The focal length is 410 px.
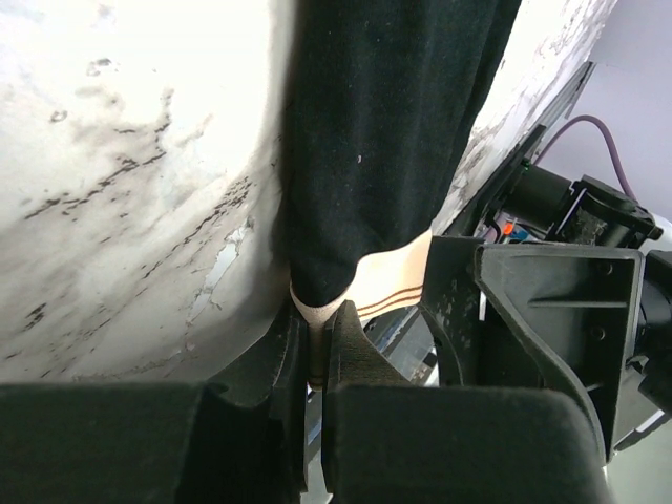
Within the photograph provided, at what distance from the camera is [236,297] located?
117mm

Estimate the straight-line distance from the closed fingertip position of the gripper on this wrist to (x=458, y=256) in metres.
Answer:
0.07

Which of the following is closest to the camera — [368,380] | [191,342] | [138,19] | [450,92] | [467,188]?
[138,19]

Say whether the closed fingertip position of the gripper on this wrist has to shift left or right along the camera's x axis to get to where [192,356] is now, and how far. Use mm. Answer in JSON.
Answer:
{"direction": "left", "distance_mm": 34}

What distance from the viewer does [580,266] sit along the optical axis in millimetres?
179

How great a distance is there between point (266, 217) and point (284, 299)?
4.3 cm

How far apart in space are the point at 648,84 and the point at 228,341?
0.72m

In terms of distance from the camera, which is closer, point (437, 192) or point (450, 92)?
point (450, 92)

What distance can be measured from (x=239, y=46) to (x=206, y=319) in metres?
0.07

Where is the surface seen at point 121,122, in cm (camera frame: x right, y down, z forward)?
(-3.3, -2.0, 6.2)

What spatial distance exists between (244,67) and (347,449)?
70 mm

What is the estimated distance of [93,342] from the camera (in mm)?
80

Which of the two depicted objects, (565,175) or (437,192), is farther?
(565,175)

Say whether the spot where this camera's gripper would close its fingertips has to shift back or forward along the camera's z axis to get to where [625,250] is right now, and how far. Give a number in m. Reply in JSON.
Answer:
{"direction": "forward", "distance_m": 0.027}

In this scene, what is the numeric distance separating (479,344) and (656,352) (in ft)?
0.44

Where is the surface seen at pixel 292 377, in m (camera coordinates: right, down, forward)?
(-0.009, 0.024, 0.081)

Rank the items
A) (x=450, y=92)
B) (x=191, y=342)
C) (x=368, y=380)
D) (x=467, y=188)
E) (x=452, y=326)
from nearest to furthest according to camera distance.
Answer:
(x=368, y=380)
(x=191, y=342)
(x=450, y=92)
(x=452, y=326)
(x=467, y=188)

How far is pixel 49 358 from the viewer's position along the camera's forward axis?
2.88 inches

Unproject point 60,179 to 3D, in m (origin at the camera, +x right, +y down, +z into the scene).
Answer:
(-0.040, -0.011, 0.058)

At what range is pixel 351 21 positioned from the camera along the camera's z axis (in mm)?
87

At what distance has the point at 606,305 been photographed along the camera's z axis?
17.8 centimetres

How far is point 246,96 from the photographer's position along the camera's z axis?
8.0cm

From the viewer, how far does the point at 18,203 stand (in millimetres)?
55

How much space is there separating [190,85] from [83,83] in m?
0.02

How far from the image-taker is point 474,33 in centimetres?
13.5

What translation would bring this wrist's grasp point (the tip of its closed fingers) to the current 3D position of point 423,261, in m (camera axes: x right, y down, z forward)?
(0.043, -0.017, 0.027)

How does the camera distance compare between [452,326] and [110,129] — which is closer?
[110,129]
